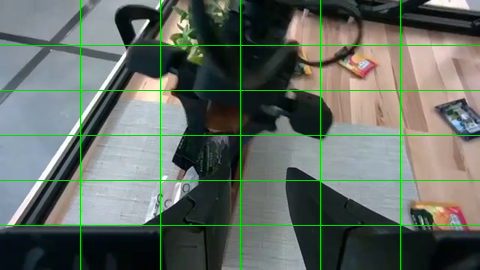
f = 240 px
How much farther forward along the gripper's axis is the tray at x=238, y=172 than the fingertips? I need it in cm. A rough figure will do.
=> 22
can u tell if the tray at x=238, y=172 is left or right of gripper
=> left
